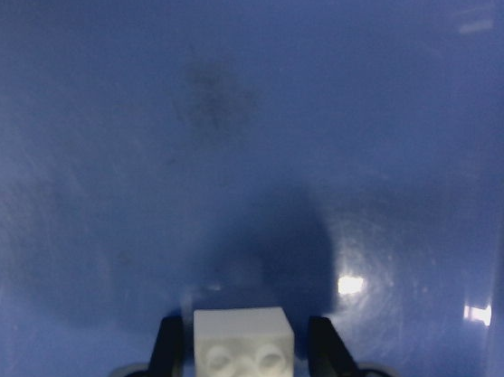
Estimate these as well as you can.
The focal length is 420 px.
jaw alignment to the white block @ x=243, y=327 (meters): left by 0.003, up by 0.012
